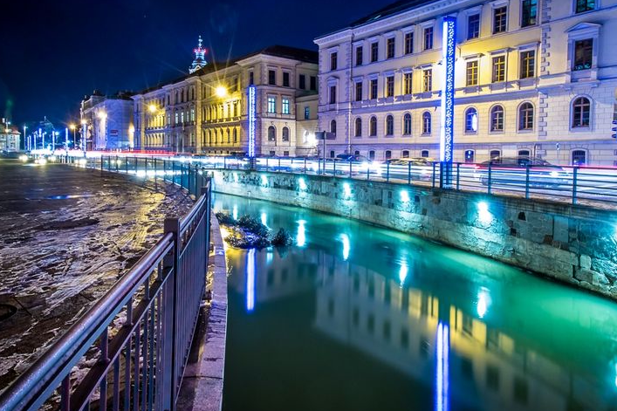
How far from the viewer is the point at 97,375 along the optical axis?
203 centimetres

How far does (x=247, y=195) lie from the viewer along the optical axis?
3498cm

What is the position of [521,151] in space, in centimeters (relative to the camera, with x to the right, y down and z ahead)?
(1466, -372, 3266)

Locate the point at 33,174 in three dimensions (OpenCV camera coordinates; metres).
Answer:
(-16.04, -1.86, 30.20)

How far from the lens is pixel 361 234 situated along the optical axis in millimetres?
20442

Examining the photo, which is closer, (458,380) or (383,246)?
(458,380)

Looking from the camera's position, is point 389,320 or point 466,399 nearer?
point 466,399

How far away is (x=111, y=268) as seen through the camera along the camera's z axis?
7196 mm

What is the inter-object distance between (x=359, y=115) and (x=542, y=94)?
18.8 meters

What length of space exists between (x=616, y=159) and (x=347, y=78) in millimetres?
26734

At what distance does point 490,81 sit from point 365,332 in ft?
97.9

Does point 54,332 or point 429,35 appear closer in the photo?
point 54,332

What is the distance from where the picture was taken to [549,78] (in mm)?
30616

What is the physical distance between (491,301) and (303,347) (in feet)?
16.9

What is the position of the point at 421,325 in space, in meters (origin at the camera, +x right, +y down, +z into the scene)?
(2.45, 2.61, 10.54)

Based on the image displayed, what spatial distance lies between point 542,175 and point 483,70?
58.2 feet

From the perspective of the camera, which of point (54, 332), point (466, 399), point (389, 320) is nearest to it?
point (54, 332)

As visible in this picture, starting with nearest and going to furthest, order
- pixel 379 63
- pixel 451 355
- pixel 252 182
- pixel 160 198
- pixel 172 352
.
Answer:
pixel 172 352 < pixel 451 355 < pixel 160 198 < pixel 252 182 < pixel 379 63

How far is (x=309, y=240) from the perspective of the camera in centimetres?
1940

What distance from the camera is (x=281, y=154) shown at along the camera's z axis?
202 ft

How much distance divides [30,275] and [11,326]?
198 cm

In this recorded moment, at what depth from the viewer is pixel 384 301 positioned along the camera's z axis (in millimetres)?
12221

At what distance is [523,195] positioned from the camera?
16.0m
